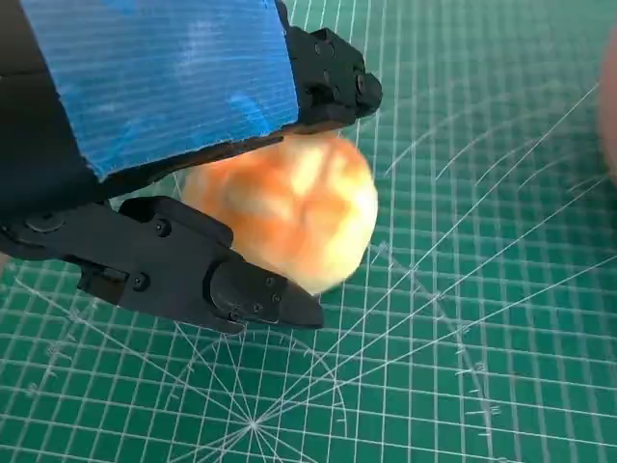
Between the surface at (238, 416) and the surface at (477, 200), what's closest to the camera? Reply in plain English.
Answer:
It's the surface at (238, 416).
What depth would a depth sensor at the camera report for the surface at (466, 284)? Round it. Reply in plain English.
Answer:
Close to 16 cm.
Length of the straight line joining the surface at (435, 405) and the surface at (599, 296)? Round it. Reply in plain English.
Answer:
The distance is about 8 cm.
